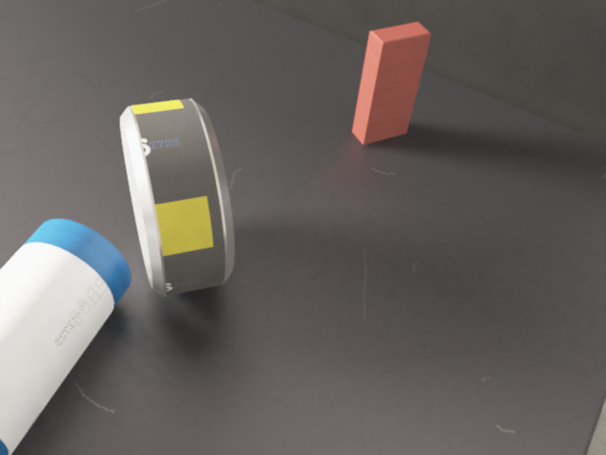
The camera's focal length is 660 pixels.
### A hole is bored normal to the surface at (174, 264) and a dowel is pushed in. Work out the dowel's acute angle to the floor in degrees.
7

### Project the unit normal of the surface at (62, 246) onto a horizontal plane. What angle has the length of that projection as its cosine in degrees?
84

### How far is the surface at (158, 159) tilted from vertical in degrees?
68

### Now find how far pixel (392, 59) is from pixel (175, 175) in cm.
16

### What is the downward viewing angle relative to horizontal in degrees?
47

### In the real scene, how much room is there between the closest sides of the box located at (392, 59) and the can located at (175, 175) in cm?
11

